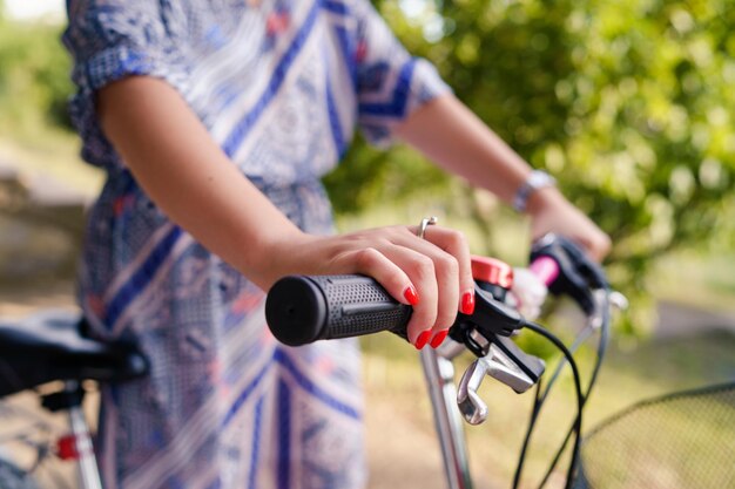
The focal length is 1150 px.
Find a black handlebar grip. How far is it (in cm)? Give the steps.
Position in the image: (331, 308)
Edges: (265, 308), (411, 308)
Size in pixels = 411 - 265 = 146 px
Actual size ~ 7.1 cm
Depth = focal length * actual size / size in pixels = 1150 * 7.1 / 146 = 55.9 cm
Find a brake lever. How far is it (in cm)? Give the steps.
Position in the image: (500, 371)
Edges: (458, 406), (526, 353)
Size in pixels = sqrt((526 - 458)**2 + (406 - 353)**2) = 86 px
Actual size ~ 4.7 cm
Depth = focal length * actual size / size in pixels = 1150 * 4.7 / 86 = 62.8 cm
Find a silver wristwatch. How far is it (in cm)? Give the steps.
Position in the image: (532, 188)
Edges: (513, 206), (547, 174)
Size in pixels = sqrt((547 - 513)**2 + (206 - 174)**2) = 47 px
Actual size ~ 4.0 cm
Depth = focal length * actual size / size in pixels = 1150 * 4.0 / 47 = 97.9 cm
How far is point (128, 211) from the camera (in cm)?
87.6
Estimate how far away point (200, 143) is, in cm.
69.8
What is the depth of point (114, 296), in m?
0.893
